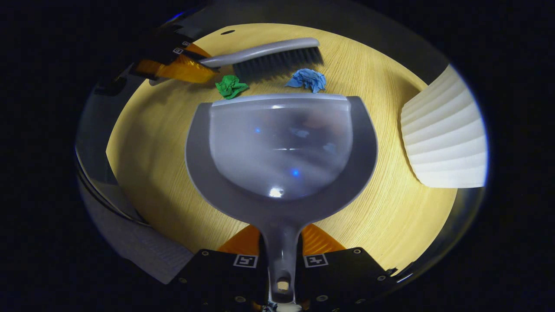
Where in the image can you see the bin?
[446,138]

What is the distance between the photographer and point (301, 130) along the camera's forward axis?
0.530 feet

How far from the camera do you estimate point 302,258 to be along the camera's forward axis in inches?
2.70

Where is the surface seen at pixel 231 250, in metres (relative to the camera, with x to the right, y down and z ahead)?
(-0.030, 0.063, 0.080)

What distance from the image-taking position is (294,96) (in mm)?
154

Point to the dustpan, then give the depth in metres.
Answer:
(282, 151), 0.162 metres

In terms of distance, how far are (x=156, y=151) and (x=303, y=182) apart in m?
0.259

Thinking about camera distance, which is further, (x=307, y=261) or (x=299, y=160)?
(x=299, y=160)

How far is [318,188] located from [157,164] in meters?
0.266

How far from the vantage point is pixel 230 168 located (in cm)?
16.2

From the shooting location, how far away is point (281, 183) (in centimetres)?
15.9

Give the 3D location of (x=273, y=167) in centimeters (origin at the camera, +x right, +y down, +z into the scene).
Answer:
(-0.1, -0.3, 16.1)

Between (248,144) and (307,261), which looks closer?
(307,261)

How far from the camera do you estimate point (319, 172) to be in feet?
0.515

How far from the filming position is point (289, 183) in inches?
6.22

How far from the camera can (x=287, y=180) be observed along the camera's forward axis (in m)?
0.159

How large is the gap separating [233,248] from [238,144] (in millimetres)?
126

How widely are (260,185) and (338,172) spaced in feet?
0.302

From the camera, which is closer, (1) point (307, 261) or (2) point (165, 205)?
(1) point (307, 261)
